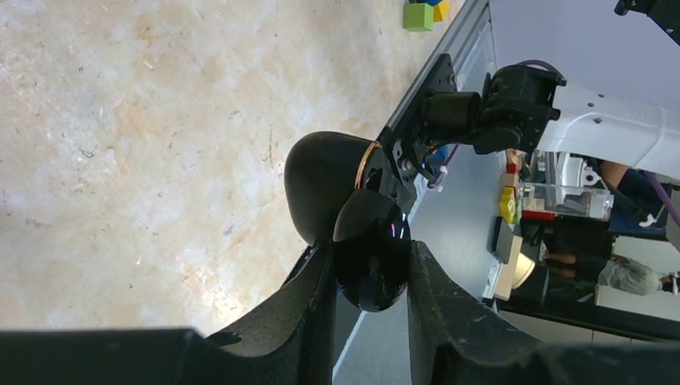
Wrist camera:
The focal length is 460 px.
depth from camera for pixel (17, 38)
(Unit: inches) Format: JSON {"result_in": 7.9}
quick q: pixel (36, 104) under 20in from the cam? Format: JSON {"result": true}
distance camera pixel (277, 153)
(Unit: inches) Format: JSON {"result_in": 13.7}
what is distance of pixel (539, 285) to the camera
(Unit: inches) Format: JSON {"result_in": 158.8}
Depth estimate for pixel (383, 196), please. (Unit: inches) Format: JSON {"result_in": 5.5}
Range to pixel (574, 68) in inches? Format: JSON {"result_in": 29.2}
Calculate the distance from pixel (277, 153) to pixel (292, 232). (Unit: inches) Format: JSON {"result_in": 2.7}
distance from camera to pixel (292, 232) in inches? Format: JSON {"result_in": 14.7}
